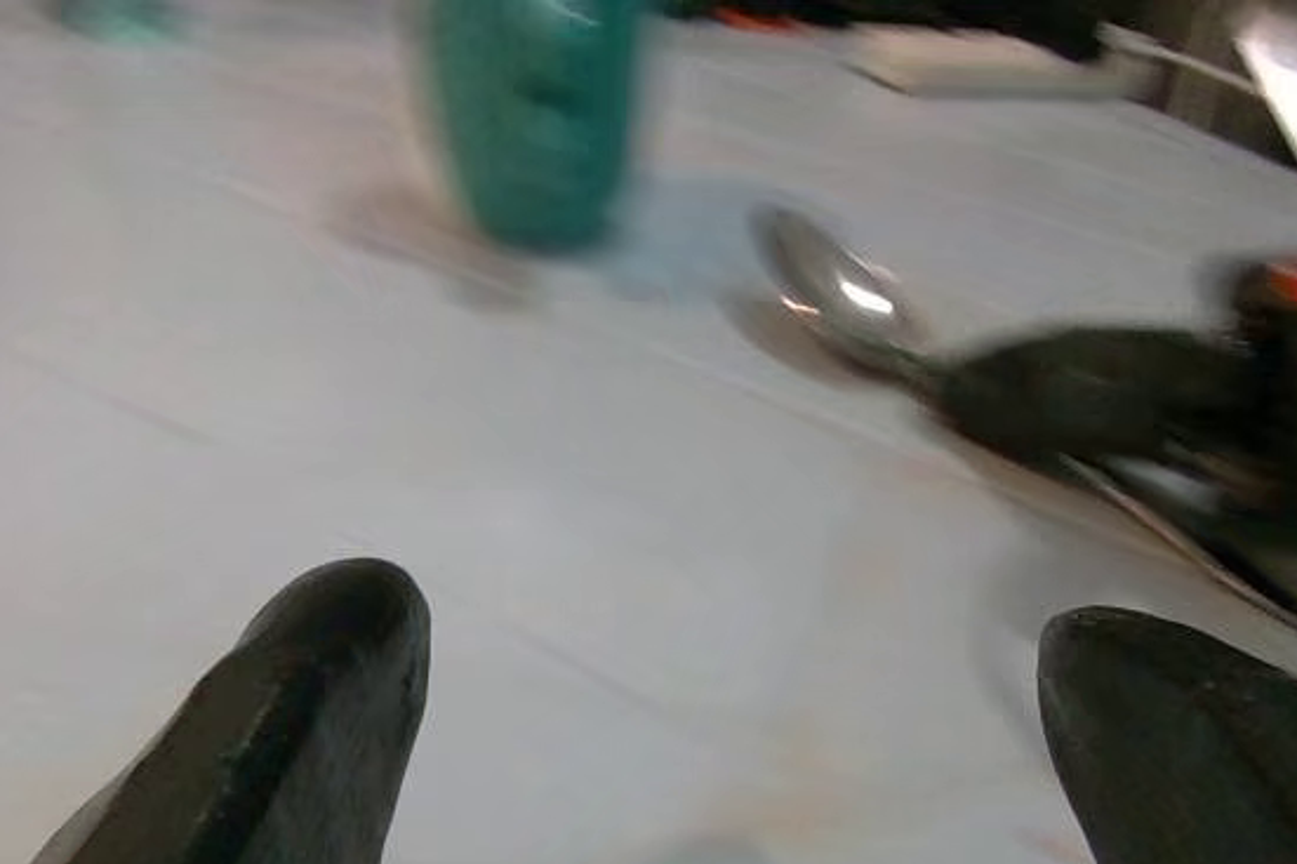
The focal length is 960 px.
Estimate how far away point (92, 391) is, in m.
0.225
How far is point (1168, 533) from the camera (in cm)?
22.0
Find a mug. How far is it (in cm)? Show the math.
Position in the image: (528, 116)
Opposite edges: (436, 128), (629, 128)
Apparent size = 629 - 436 = 193 px
Physical size ~ 5.7 cm
Distance from the camera = focal length * physical size / apparent size = 960 * 5.7 / 193 = 28.4 cm
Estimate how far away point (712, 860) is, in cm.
14.4
